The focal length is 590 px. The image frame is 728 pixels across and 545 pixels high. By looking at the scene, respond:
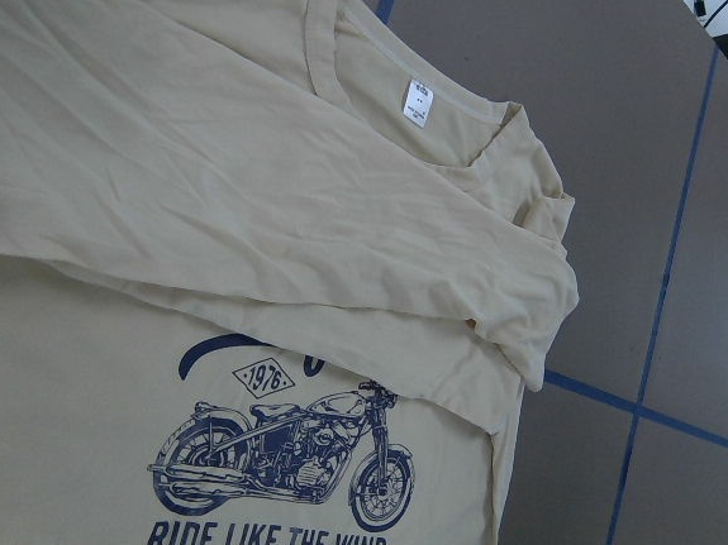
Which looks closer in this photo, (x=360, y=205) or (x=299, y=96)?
(x=299, y=96)

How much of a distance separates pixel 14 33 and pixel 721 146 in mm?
670

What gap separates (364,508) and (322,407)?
75 mm

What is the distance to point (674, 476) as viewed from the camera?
60.9 cm

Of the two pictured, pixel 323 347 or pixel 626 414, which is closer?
pixel 323 347

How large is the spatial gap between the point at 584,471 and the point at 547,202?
9.48 inches

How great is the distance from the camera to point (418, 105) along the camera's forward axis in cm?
37.8

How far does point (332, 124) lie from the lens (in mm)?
337

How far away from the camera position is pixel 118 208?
26.9 centimetres

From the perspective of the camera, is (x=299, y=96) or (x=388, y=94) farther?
(x=388, y=94)

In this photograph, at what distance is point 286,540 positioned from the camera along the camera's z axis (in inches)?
13.16

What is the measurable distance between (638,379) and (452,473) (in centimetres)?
25.1

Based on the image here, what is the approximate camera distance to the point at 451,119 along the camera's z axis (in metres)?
0.397

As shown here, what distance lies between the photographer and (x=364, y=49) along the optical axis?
0.350 m

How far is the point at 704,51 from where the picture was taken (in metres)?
0.609

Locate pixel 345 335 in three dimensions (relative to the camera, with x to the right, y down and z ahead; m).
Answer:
(-0.011, 0.037, 0.346)

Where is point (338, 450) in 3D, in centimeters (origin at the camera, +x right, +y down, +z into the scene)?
(-1.5, 10.7, 35.3)

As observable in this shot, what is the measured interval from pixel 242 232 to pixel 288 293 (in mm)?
42

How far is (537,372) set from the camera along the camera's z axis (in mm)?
430

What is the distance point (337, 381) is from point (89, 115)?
0.193 metres

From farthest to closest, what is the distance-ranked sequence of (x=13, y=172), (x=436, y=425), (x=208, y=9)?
(x=436, y=425), (x=208, y=9), (x=13, y=172)

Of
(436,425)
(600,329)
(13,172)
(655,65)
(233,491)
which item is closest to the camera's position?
(13,172)

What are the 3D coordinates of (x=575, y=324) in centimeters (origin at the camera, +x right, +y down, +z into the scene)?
(17.8, 4.4, 49.3)
